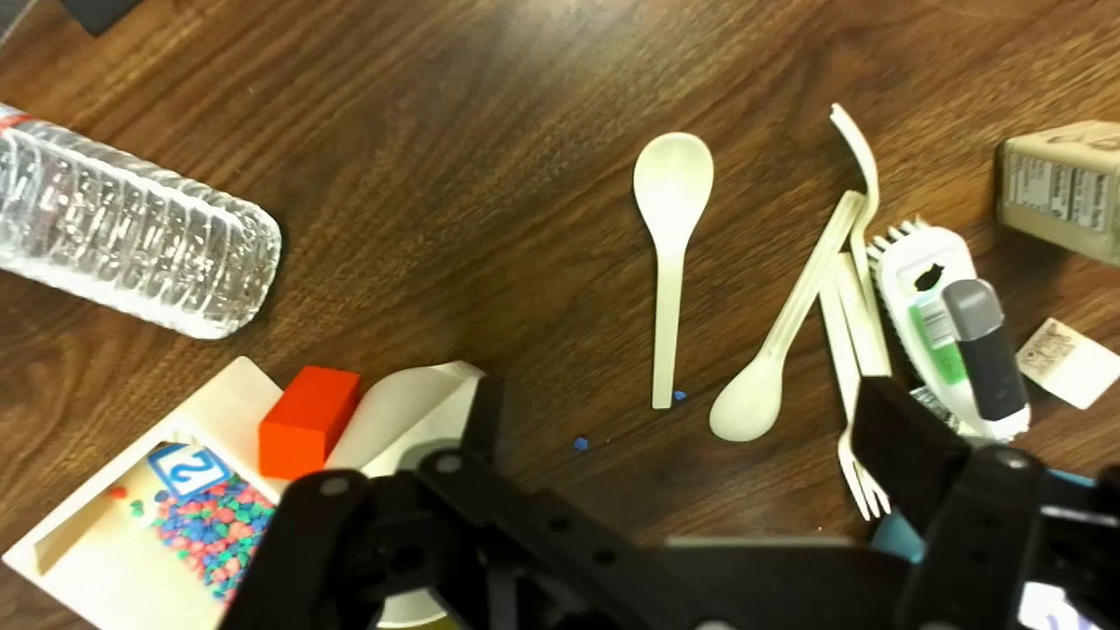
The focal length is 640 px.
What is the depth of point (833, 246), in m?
0.32
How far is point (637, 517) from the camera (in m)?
0.39
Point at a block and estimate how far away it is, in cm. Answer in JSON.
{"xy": [304, 421], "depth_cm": 29.5}
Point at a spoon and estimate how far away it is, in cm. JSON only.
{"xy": [675, 169], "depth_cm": 30.4}
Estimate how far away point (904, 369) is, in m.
0.35
